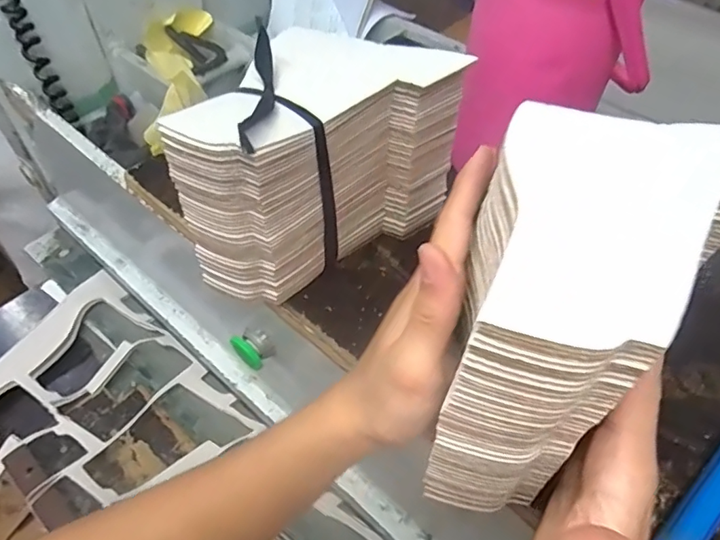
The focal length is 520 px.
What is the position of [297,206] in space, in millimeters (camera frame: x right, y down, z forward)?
(-42, -42, 345)

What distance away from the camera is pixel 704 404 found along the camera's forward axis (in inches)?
14.06

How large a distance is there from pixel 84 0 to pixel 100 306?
0.414 metres

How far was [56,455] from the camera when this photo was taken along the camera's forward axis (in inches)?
25.12

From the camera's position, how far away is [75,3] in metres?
0.658

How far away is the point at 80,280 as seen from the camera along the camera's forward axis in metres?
0.814

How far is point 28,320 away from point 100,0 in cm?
48.1

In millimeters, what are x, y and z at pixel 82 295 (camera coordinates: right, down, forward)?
(-429, 40, 796)

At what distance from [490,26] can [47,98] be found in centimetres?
57.6

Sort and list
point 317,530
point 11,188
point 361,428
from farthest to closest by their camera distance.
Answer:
point 11,188 → point 317,530 → point 361,428

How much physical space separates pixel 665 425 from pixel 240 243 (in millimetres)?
305

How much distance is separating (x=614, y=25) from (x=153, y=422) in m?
0.648

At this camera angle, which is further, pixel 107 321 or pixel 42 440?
pixel 107 321

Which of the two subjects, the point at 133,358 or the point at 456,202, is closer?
the point at 456,202

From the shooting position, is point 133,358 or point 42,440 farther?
point 133,358

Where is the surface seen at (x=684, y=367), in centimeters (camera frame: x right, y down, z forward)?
(23.0, 6.9, 37.6)

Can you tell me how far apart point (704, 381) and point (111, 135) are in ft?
2.283

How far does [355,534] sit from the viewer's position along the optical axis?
1.899 feet

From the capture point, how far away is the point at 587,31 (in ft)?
1.211

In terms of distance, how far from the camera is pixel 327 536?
1.912 feet

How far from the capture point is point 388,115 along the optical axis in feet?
1.200

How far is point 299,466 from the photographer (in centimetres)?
27.1

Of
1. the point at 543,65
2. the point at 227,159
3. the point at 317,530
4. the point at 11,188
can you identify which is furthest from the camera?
the point at 11,188
